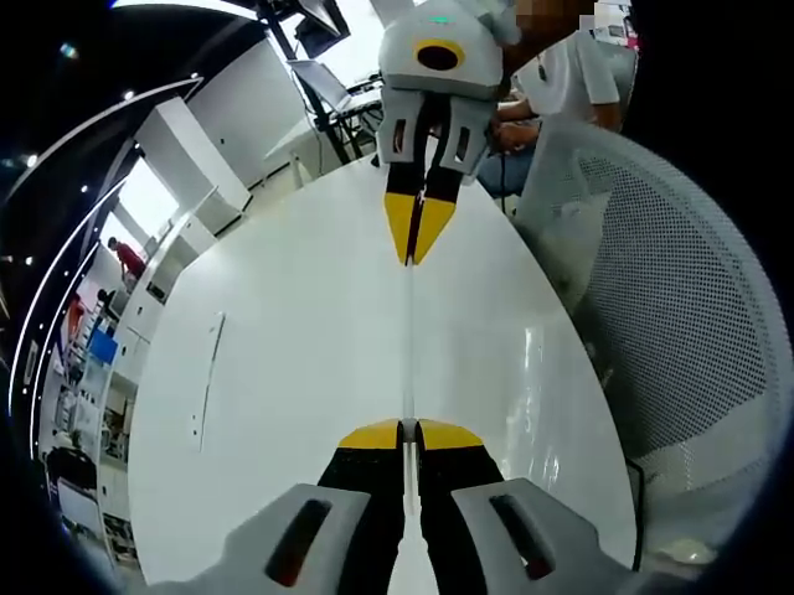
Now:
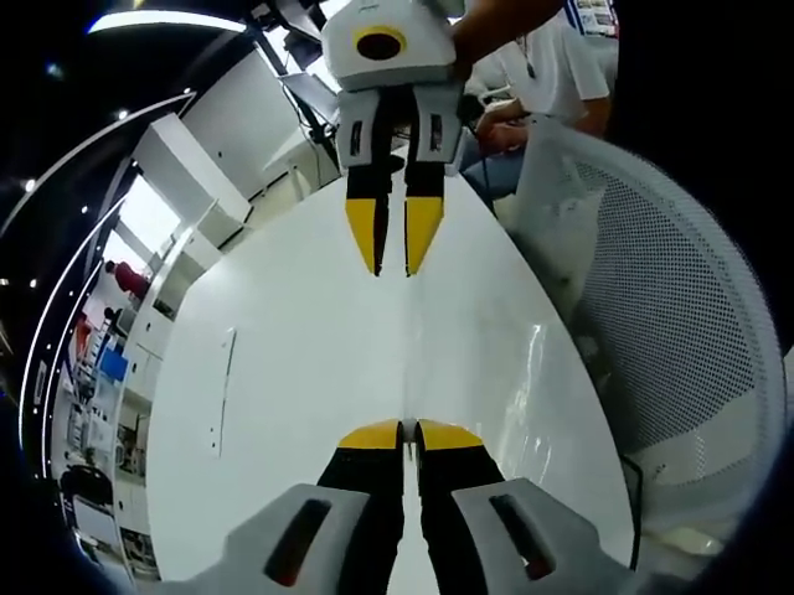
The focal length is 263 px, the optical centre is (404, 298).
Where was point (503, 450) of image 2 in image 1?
[502, 450]
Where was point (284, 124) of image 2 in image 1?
[290, 112]
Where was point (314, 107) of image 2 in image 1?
[321, 94]
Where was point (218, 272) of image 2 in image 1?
[212, 256]
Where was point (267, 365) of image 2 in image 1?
[256, 352]
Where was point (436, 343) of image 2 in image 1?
[436, 337]
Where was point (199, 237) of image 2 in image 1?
[196, 223]
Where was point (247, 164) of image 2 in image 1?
[249, 152]
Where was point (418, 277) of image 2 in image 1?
[419, 273]
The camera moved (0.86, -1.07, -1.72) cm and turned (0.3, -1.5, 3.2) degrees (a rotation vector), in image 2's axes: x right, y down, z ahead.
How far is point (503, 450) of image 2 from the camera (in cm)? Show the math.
Match in image 1: (502, 450)
Lens distortion: too large to triangulate
Estimated depth ≈ 20.9 cm
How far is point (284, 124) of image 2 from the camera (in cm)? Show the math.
Match in image 1: (290, 112)
Lens distortion: too large to triangulate
Estimated depth ≈ 353.8 cm
